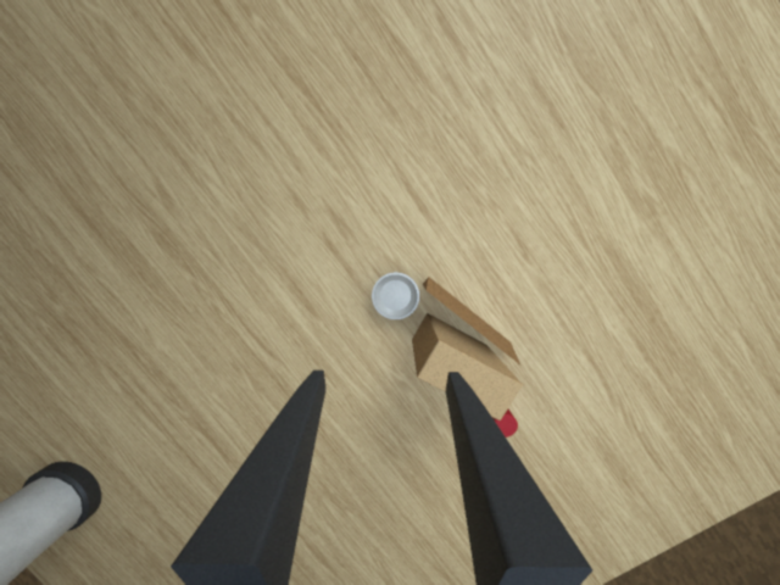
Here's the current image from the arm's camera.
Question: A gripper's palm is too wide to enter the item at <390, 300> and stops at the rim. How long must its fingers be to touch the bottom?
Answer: 0.7 centimetres

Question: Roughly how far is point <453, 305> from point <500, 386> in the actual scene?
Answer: 10.0 centimetres

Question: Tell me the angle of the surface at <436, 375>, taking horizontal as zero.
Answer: 0°

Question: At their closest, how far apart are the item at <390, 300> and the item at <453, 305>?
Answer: 0.6 centimetres

